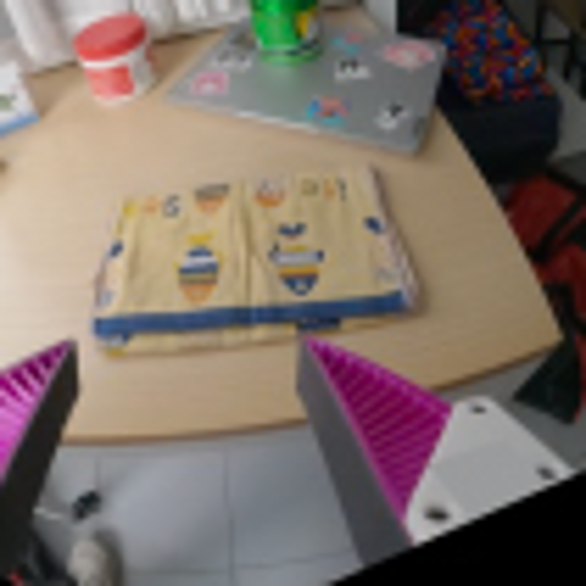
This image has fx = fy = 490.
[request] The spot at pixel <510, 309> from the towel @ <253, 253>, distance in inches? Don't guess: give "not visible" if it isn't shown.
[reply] The distance is about 8.7 inches.
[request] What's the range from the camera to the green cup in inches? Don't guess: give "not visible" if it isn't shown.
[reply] It's 19.7 inches away.
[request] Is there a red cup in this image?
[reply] yes
